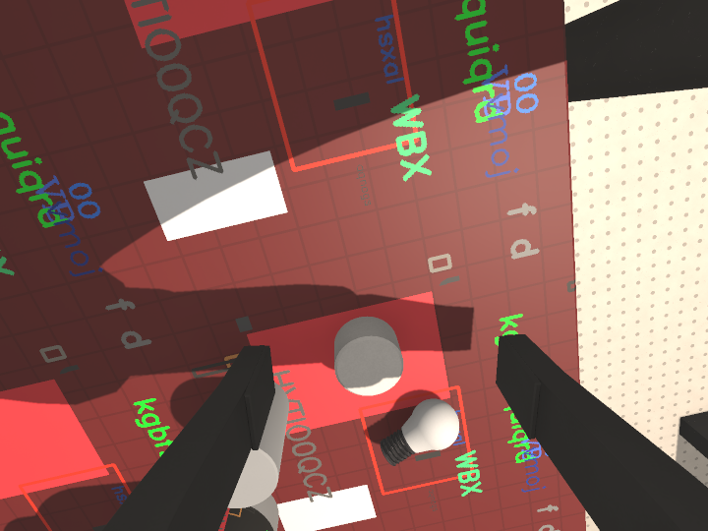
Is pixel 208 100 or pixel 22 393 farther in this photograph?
pixel 22 393

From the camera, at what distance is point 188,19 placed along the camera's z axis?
0.146m

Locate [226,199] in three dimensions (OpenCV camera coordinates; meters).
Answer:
(-0.054, -0.028, 0.168)

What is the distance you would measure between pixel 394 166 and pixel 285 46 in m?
0.062

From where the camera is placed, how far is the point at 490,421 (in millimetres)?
215

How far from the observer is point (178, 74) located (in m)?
0.152

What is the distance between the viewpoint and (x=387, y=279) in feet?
0.604

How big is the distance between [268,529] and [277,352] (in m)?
0.096

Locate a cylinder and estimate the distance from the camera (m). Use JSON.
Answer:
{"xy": [367, 356], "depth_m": 0.172}

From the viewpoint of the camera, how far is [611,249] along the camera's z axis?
1176mm

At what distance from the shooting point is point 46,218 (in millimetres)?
167

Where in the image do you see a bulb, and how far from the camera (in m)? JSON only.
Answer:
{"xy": [423, 432], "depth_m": 0.189}

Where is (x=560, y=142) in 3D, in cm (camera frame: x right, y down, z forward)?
(8.8, -5.2, 16.8)

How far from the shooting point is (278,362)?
0.641ft

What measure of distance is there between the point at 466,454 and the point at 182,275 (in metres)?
0.178

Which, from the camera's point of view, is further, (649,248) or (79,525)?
(649,248)

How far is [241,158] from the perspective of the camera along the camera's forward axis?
163 mm

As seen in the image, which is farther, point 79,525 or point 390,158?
point 79,525

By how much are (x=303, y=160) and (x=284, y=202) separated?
19 millimetres
